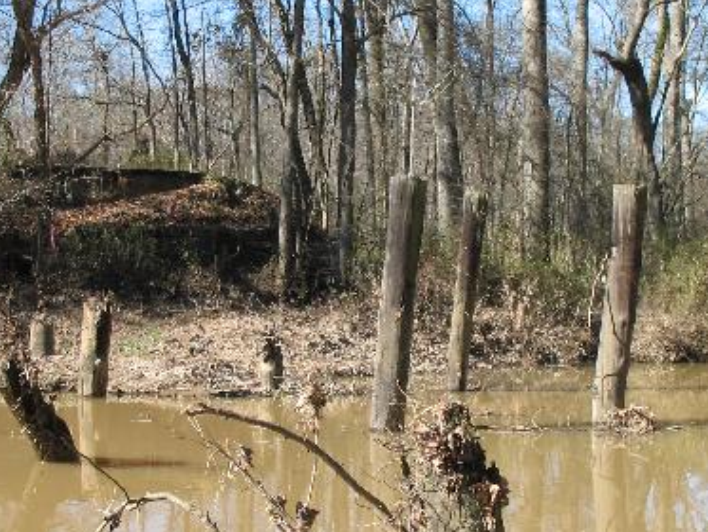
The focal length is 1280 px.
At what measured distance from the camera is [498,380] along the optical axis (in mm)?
16508

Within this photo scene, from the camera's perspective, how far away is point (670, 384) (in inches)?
663

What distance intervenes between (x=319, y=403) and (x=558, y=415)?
7.52 m

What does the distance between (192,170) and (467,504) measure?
1949cm

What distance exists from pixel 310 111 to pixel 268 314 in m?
3.61

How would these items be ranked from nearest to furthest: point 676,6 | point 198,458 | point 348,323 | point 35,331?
point 198,458, point 35,331, point 348,323, point 676,6

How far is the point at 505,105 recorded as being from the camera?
31.0 m

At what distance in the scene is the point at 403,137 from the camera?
95.9 ft

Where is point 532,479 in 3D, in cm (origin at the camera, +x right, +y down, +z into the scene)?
(141, 169, 1009)

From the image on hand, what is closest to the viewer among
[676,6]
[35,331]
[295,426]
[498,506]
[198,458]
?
[498,506]

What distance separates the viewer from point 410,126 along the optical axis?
1058 inches

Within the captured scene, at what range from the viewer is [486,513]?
15.1 feet

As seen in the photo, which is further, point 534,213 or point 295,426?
point 534,213

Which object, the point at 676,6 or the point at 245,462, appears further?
the point at 676,6

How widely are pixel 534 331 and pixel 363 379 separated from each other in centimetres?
352

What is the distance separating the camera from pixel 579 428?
12697mm

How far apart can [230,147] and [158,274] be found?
49.5 ft

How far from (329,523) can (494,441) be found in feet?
11.8

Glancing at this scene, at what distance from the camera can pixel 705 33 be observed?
93.2ft

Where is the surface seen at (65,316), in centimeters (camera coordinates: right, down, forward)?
(-452, 79, 1996)

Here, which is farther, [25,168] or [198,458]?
[25,168]

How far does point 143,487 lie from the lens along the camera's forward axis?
968 centimetres

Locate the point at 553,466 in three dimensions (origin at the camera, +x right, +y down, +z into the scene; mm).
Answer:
(1660, 1671, 10683)
